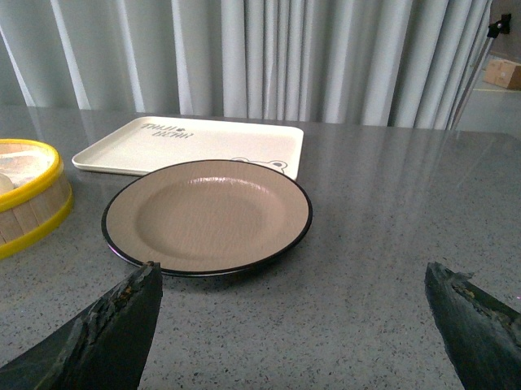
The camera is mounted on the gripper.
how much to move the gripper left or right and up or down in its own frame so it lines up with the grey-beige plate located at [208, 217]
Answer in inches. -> 2.8in left, 5.5in down
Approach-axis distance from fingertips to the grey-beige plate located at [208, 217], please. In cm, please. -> 24.3cm
